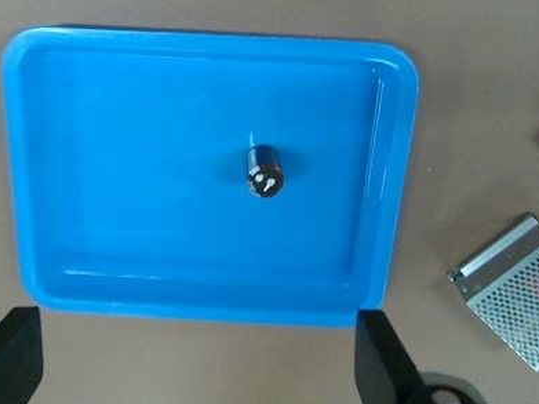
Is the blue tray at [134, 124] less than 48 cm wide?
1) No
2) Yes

2)

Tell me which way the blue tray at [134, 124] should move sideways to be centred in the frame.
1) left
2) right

2)

